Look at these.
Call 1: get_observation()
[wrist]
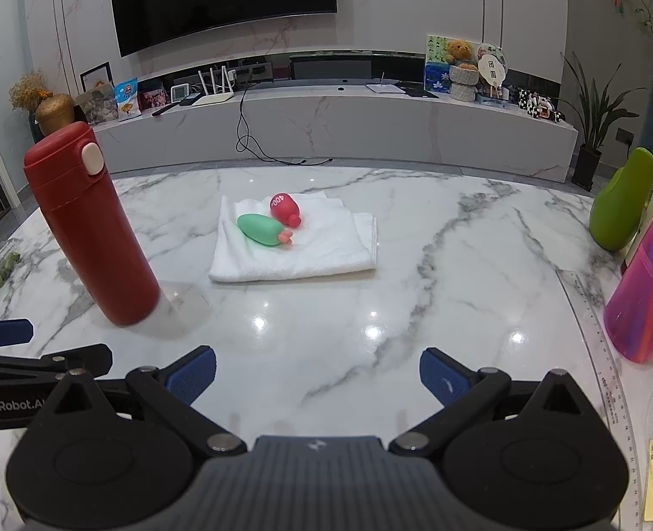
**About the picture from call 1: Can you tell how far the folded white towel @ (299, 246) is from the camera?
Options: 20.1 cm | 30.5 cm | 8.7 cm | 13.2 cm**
30.5 cm

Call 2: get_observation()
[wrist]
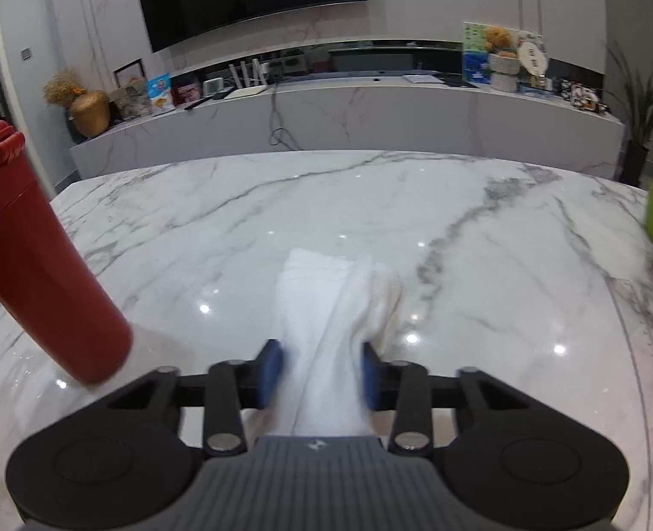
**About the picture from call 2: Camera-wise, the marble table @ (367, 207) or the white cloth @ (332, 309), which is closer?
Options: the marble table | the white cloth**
the white cloth

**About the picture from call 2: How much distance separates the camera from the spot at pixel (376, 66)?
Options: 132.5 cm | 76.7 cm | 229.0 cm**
132.5 cm

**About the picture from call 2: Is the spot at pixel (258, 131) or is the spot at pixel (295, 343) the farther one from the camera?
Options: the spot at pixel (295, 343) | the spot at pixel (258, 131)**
the spot at pixel (258, 131)

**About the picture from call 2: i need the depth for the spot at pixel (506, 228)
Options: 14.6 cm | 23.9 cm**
23.9 cm

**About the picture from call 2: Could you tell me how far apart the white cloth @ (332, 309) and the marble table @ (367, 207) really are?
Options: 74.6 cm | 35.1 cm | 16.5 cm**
16.5 cm

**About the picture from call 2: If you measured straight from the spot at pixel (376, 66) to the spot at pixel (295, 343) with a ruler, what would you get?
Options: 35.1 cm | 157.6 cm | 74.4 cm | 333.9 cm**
157.6 cm

